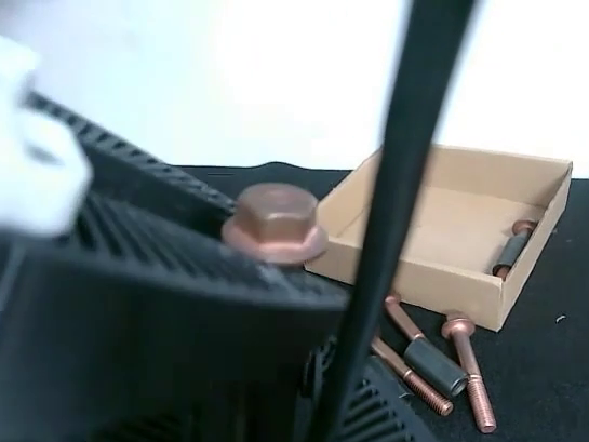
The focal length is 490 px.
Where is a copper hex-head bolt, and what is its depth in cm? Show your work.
Location: (457, 329)
Edge pixels: (452, 314), (495, 427)
Apparent size = √((495 − 452)² + (427 − 314)²) = 121 px
Actual size ≈ 7.1 cm
Depth = focal length × actual size / apparent size = 490 × 7.1 / 121 = 28.8 cm
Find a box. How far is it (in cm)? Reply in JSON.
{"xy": [474, 193], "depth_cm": 40.2}
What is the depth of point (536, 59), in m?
0.366
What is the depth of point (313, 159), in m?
0.501
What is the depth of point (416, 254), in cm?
36.1
